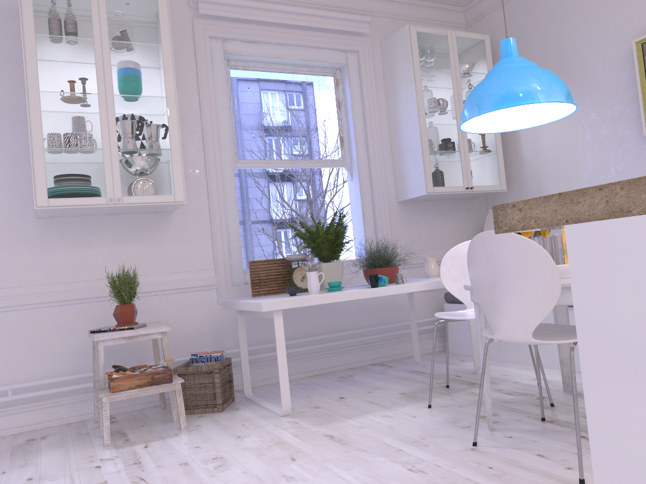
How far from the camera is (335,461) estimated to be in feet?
7.26

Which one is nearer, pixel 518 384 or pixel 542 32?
pixel 518 384

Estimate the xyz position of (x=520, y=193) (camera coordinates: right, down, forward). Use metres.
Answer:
(1.63, -0.40, 4.61)

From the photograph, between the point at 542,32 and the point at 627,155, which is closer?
the point at 627,155

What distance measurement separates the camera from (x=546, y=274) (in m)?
1.89

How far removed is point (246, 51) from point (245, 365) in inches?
89.1

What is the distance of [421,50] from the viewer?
4.29 meters

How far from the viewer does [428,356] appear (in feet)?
14.2

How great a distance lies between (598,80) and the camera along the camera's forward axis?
3.90m

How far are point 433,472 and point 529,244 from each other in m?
0.88

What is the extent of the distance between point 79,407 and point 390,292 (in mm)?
2002

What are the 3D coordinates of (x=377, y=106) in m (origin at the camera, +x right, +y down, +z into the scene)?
(0.44, -1.09, 4.52)

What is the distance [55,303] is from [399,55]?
304 cm

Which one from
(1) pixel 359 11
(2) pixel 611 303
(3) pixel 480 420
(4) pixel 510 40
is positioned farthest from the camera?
(1) pixel 359 11

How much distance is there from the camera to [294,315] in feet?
13.3

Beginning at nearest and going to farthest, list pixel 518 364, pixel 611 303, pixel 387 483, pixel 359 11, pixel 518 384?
pixel 611 303 < pixel 387 483 < pixel 518 384 < pixel 518 364 < pixel 359 11

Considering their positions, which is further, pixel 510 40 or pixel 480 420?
pixel 510 40

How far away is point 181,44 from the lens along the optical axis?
3.86 m

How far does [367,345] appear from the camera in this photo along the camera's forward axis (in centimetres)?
431

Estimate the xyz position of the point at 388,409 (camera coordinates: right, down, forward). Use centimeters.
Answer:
(34, 87, 290)

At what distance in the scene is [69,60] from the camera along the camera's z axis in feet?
10.4

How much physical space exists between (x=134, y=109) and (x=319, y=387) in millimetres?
2057

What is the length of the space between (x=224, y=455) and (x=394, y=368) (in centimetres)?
181
